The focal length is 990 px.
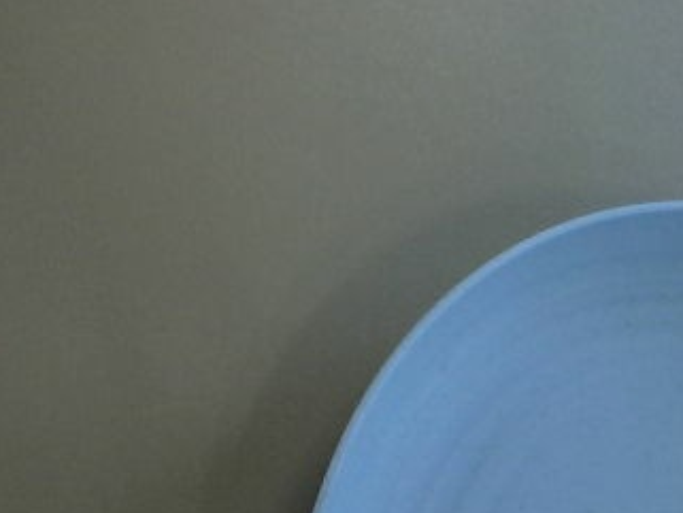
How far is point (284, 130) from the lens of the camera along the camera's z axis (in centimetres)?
27.5

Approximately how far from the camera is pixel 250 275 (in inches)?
10.32

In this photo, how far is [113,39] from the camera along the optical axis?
0.27m

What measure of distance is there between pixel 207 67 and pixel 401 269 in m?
0.08

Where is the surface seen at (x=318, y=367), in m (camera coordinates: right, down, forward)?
(-0.006, 0.029, 0.259)

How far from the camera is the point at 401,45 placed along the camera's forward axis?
29.0 cm

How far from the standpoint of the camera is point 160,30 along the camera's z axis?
0.903 ft

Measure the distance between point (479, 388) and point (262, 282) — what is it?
0.06 meters

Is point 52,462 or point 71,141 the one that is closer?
point 52,462

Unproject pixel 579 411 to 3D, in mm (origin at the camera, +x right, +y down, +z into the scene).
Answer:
(63, 41, 266)

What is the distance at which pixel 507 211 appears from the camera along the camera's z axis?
0.929ft

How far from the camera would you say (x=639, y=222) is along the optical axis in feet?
0.85

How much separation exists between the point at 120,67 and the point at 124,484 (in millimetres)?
111

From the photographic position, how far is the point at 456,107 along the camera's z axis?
0.948 ft

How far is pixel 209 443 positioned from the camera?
24.9cm

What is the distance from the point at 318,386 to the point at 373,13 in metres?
0.11

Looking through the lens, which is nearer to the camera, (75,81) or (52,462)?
(52,462)

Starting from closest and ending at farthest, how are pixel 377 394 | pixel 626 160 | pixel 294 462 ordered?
pixel 377 394 < pixel 294 462 < pixel 626 160

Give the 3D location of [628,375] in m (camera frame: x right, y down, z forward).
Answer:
(0.078, 0.032, 0.272)

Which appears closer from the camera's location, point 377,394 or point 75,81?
point 377,394

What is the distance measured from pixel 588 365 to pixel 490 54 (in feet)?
0.32

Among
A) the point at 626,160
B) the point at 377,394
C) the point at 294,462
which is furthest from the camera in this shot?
the point at 626,160
